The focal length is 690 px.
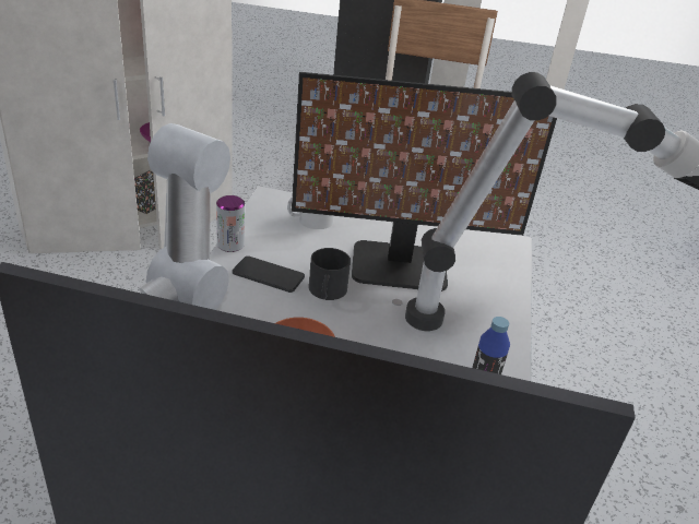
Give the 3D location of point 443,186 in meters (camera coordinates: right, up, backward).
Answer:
(0.203, 0.164, -1.502)

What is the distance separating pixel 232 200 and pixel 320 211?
208 millimetres

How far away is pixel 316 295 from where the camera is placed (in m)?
1.505

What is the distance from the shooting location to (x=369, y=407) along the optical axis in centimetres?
81.6

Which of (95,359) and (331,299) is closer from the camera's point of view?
(95,359)

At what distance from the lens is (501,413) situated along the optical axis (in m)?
0.774

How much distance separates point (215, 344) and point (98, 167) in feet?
6.039

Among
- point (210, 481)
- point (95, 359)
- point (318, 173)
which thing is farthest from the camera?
point (318, 173)

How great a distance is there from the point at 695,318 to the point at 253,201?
5.908 feet

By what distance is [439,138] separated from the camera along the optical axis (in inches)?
56.67

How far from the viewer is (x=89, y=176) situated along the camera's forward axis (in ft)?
8.038

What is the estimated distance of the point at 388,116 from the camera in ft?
4.649

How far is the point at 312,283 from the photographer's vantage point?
1498 mm

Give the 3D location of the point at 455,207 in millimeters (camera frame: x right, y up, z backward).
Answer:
(199, 101, -1305)

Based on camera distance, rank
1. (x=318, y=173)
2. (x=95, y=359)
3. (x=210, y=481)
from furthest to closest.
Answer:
(x=318, y=173) > (x=210, y=481) > (x=95, y=359)

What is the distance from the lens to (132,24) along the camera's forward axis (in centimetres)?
254.2

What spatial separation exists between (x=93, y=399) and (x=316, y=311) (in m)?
0.615

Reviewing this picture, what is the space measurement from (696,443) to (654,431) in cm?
11.7

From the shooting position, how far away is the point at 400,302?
4.976 feet

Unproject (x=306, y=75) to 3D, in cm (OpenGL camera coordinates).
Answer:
(-8.7, 37.3, -137.6)

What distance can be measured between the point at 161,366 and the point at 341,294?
0.688 metres

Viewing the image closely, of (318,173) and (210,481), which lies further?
(318,173)
